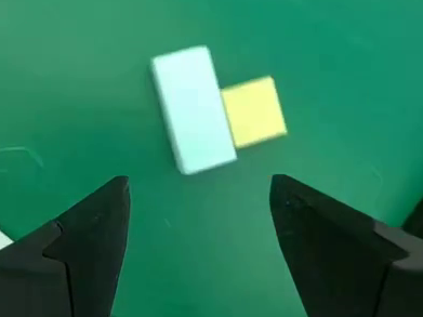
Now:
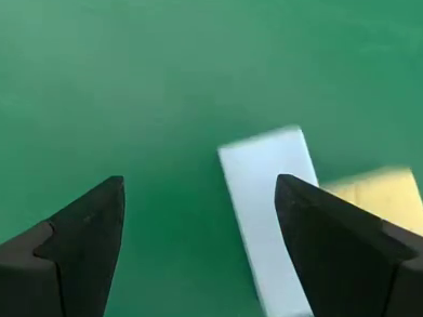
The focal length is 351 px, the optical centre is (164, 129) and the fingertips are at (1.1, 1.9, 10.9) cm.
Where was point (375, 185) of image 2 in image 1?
[252, 88]
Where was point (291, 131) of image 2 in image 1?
[201, 51]
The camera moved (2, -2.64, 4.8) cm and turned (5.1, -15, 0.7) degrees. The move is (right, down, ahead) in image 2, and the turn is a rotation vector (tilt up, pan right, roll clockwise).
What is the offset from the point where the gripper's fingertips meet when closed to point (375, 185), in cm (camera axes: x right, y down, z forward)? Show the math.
Match in image 1: (252, 88)
Lens distortion: small
Corrected for the turn = (252, 88) rotated by (-5.1, 15, -0.7) degrees = (358, 115)
Parallax in y = 115 - 185 = -70 px
Pixels from centre = 115 - 129 = -14 px
Depth = (focal length × move down - pixels from centre × move ahead) / parallax = (351 × (-2.64) - (-14) × 4.8) / (-70) = (-926.64 - (-67.2)) / (-70) = -859.44 / (-70) = 12.3 cm
Right of the camera = (x - centre x) × depth / focal length = (375 - 164) × 12.3 / 351 = 7.4 cm
Down from the camera = (y - centre y) × depth / focal length = (185 - 129) × 12.3 / 351 = 2.0 cm
From the fingertips = (right, down, depth) - fingertips = (7.4, 2.0, 12.3) - (1.1, 1.9, 10.9) = (6.3, 0.1, 1.4) cm
Between the fingers? no
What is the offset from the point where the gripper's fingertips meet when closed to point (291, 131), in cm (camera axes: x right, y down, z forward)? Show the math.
Match in image 1: (201, 51)
Lens distortion: small
Corrected for the turn = (201, 51) rotated by (-5.1, 15, -0.7) degrees = (297, 78)
Parallax in y = 78 - 131 = -53 px
Pixels from centre = 78 - 129 = -51 px
Depth = (focal length × move down - pixels from centre × move ahead) / parallax = (351 × (-2.64) - (-51) × 4.8) / (-53) = (-926.64 - (-244.8)) / (-53) = -681.84 / (-53) = 12.9 cm
Right of the camera = (x - centre x) × depth / focal length = (291 - 164) × 12.9 / 351 = 4.7 cm
Down from the camera = (y - centre y) × depth / focal length = (131 - 129) × 12.9 / 351 = 0.1 cm
From the fingertips = (right, down, depth) - fingertips = (4.7, 0.1, 12.9) - (1.1, 1.9, 10.9) = (3.6, -1.8, 2.0) cm
Between the fingers? no
